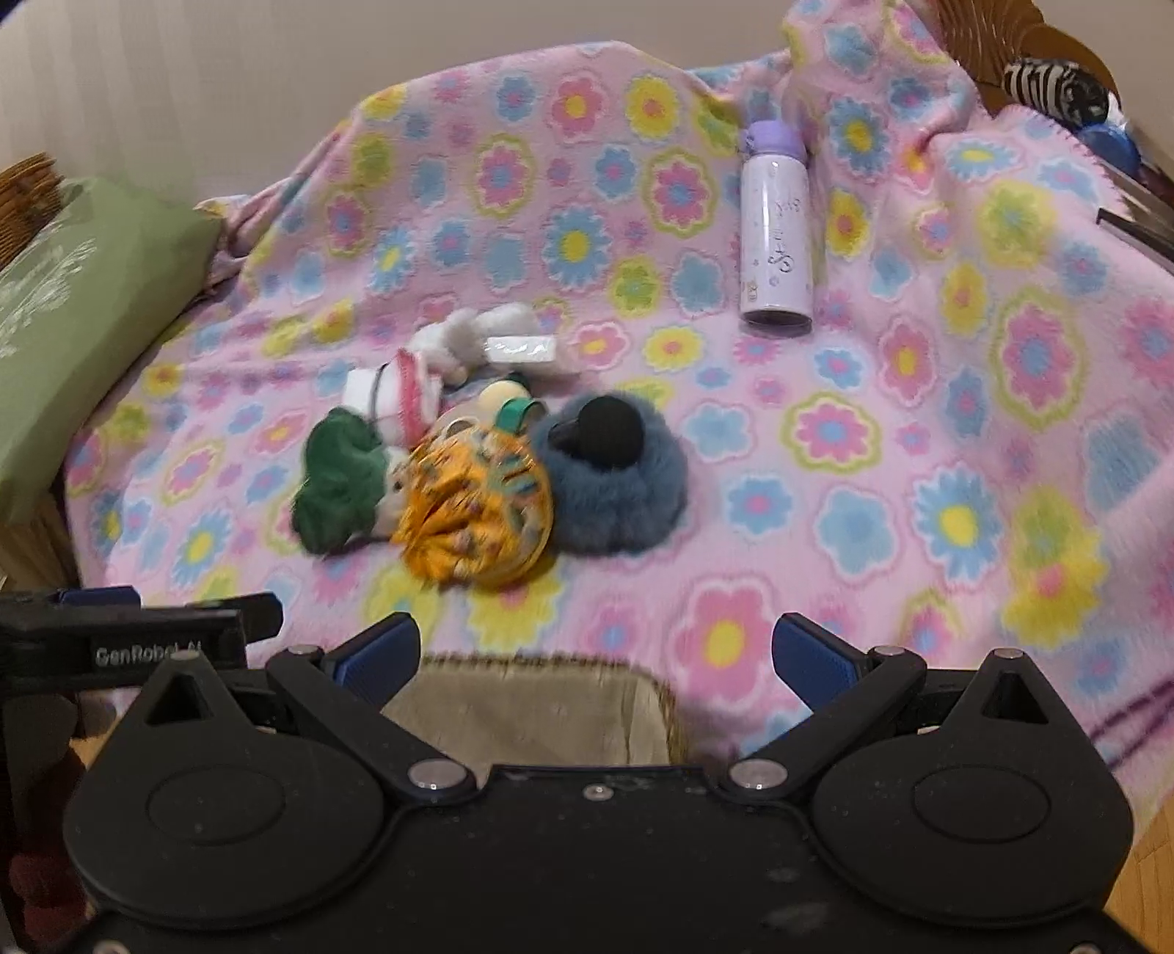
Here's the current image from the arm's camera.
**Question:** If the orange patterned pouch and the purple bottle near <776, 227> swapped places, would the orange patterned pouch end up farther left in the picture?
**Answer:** no

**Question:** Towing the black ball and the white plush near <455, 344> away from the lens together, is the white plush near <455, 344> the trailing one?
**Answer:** no

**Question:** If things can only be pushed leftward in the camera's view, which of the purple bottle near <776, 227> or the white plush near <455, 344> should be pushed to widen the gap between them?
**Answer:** the white plush

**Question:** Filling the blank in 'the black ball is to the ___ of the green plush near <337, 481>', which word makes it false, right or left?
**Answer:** left

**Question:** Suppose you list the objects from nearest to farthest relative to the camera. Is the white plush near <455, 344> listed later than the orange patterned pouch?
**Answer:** yes

